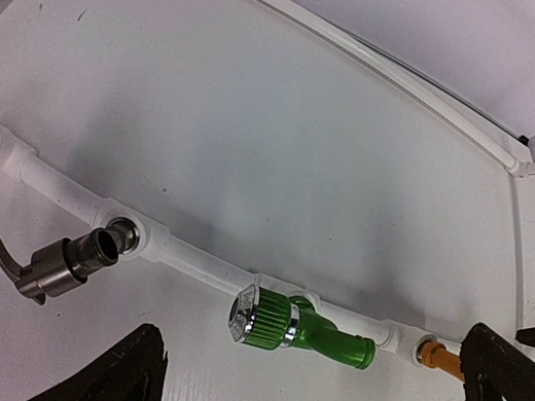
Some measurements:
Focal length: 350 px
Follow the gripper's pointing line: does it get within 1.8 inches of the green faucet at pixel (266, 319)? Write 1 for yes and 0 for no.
0

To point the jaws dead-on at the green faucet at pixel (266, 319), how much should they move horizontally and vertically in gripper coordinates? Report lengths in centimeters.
Shift 2.9 centimeters left and 7.2 centimeters down.

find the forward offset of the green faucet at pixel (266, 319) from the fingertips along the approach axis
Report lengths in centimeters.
Around 7.0 centimeters forward.

